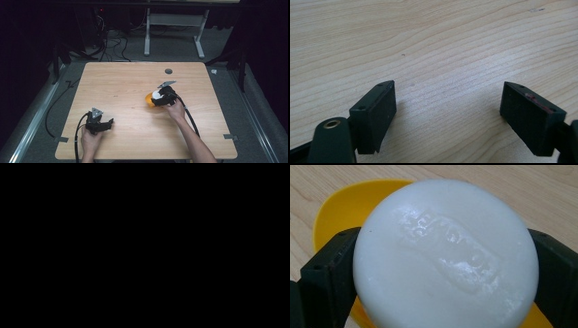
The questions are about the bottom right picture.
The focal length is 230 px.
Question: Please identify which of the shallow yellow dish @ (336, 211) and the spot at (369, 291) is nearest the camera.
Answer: Closer: the spot at (369, 291)

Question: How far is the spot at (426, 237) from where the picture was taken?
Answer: Roughly 73 mm.

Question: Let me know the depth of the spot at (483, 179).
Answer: About 187 mm.

